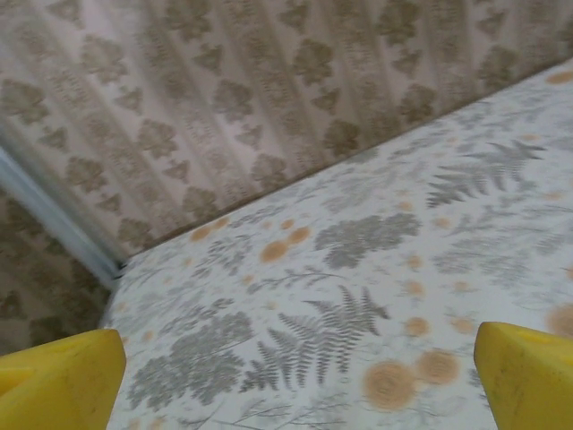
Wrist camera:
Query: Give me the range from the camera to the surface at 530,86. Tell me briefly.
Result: 53.3 centimeters, roughly.
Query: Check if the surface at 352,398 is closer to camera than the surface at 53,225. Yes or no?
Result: Yes
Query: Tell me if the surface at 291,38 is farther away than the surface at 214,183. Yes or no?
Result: No
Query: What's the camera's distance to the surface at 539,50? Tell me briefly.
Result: 57.5 centimeters, roughly.
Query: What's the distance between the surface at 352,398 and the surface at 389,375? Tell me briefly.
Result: Somewhere around 3.5 centimeters.
